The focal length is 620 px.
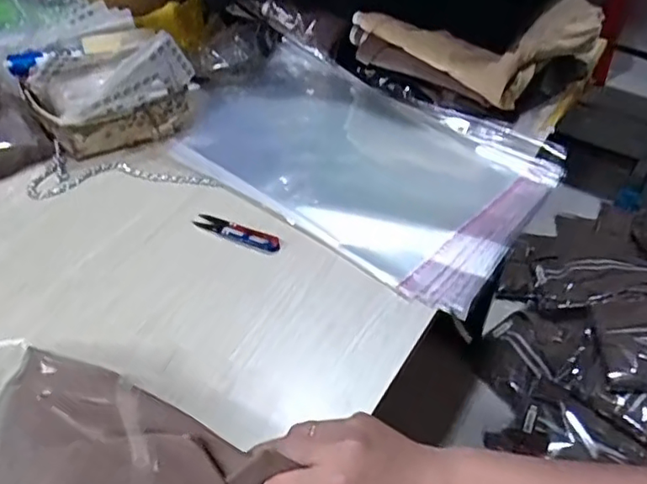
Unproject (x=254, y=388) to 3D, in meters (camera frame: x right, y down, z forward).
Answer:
(-0.072, 0.153, 0.638)

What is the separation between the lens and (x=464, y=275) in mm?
640

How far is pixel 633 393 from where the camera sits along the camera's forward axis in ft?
4.153

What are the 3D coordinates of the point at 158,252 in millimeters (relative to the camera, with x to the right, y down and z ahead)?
(-182, 12, 677)

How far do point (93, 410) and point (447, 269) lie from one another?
37.9 centimetres

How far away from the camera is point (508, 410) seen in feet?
4.568

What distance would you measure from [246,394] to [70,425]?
25.4cm

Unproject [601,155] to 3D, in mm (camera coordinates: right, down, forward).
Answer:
(856, -265, 1900)

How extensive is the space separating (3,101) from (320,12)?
1.407 feet

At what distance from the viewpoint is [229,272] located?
66.4cm

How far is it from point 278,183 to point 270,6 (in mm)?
265

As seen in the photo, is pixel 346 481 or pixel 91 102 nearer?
pixel 346 481

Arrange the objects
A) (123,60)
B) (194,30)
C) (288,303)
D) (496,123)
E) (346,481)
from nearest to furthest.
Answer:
(346,481), (288,303), (123,60), (496,123), (194,30)

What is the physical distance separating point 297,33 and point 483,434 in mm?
964

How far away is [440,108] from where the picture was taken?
2.717ft

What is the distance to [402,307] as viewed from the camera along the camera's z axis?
624mm

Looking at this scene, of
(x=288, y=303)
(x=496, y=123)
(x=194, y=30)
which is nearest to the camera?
(x=288, y=303)

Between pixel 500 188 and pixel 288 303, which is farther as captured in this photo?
pixel 500 188

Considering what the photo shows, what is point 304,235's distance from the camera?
675 millimetres

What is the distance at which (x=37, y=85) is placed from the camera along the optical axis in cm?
73.0

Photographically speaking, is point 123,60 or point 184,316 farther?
point 123,60

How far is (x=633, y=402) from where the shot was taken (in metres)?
1.262
